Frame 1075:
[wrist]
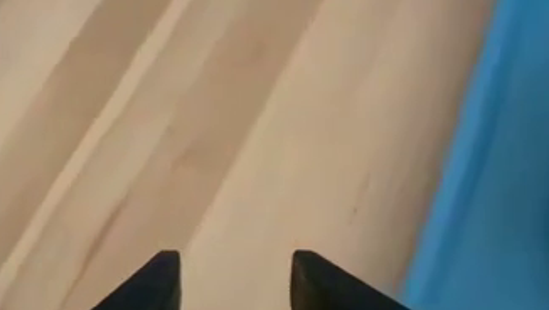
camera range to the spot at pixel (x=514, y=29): 37.3 centimeters
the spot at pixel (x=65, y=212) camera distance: 32.1 centimeters
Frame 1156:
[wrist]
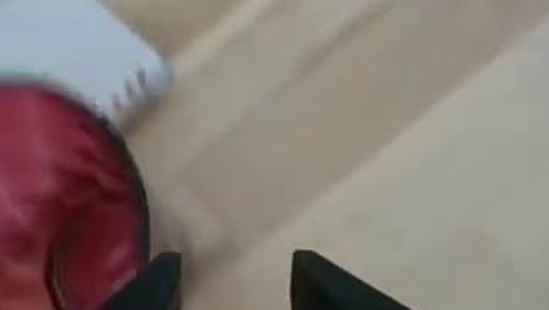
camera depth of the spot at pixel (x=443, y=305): 23.3 centimeters
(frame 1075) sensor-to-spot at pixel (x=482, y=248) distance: 31.5 centimeters
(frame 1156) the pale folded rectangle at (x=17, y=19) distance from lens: 26.5 centimeters
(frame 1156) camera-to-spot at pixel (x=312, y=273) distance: 9.3 centimeters
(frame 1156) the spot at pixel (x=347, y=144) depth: 25.2 centimeters
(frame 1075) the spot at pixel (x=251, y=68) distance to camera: 36.5 centimeters
